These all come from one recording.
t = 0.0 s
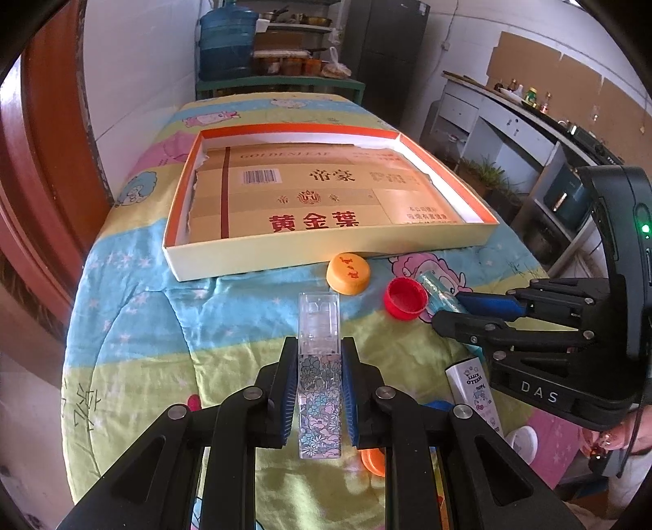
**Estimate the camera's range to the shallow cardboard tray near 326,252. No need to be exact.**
It's 173 millimeters away.

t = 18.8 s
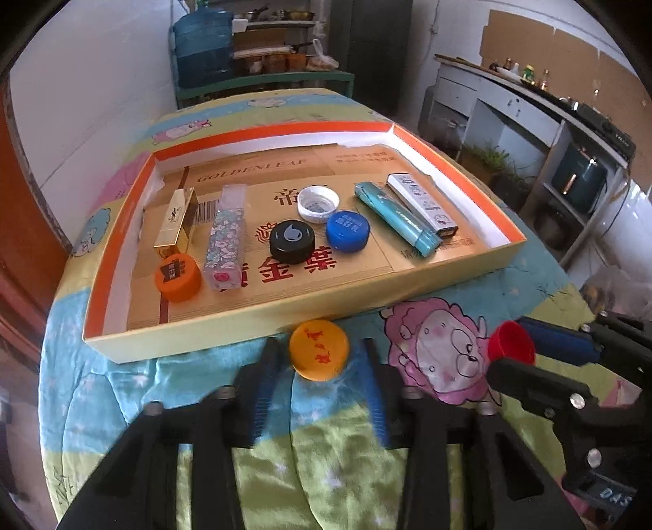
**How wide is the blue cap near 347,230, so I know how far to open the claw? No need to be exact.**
30 millimeters, roughly.

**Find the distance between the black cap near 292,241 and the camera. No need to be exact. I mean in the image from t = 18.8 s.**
The depth is 152 millimeters.

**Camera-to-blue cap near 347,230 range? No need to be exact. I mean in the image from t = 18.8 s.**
Roughly 160 millimeters.

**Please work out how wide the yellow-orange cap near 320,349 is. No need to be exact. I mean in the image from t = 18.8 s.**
It measures about 29 millimeters.

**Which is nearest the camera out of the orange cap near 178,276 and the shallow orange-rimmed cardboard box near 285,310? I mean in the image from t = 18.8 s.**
Closer: the shallow orange-rimmed cardboard box

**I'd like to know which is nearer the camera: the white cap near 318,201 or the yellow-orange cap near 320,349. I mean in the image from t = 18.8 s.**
the yellow-orange cap

